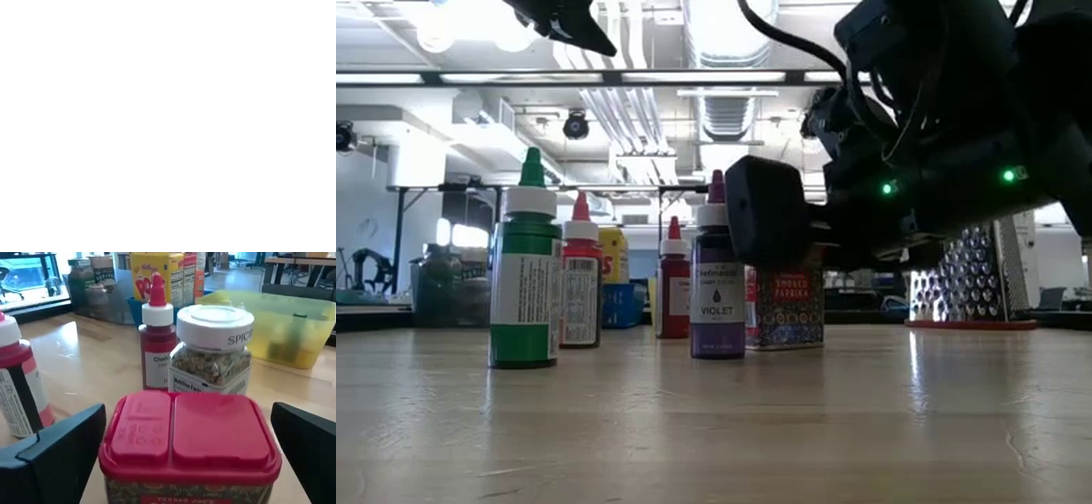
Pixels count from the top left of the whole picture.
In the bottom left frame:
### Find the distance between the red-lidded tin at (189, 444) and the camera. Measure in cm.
8.2 cm

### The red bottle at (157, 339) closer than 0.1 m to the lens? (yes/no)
no

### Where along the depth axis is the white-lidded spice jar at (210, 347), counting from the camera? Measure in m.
0.120 m

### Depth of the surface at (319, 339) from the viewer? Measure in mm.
270 mm

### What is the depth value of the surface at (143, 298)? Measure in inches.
14.6 in

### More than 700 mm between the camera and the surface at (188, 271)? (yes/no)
no

